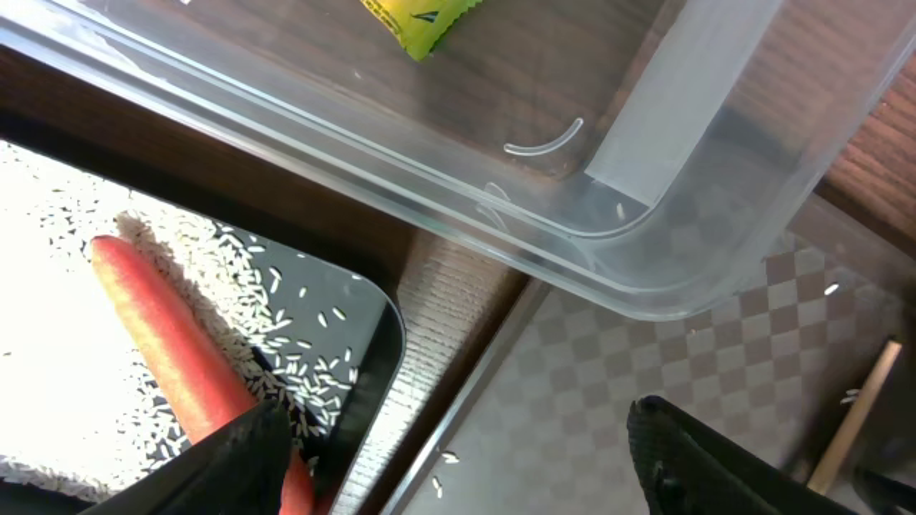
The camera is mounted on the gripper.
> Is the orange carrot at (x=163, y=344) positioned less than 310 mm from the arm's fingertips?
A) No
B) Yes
B)
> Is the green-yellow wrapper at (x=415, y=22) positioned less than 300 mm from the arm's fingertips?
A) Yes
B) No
A)
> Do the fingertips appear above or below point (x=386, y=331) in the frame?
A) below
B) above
A)
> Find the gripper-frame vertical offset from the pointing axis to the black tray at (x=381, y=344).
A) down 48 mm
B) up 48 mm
A)
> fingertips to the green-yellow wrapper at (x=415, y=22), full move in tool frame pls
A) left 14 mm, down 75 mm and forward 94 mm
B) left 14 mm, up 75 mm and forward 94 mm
B)
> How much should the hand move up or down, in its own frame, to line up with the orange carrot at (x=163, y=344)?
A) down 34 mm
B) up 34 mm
A)
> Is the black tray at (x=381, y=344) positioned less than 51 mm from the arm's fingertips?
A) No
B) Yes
A)
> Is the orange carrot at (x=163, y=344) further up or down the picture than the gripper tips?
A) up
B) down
A)
